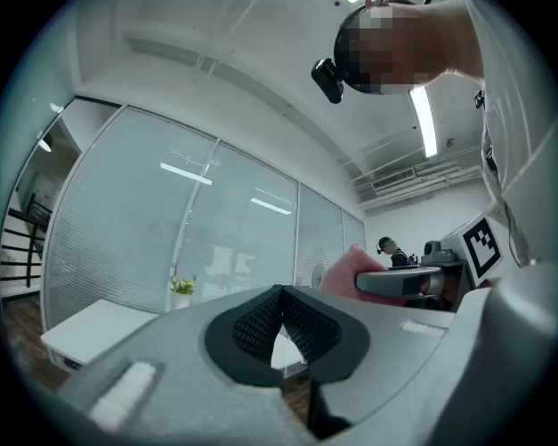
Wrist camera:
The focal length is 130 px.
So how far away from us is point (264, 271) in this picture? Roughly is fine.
~1.2 meters
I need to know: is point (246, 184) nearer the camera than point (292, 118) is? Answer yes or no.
yes
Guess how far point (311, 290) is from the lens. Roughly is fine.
~0.1 meters
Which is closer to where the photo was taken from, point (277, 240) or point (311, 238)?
point (277, 240)
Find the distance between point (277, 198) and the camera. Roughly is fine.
~1.5 meters
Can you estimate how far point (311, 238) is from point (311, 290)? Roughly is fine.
~1.6 meters
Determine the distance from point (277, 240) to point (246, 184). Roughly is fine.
~0.6 meters
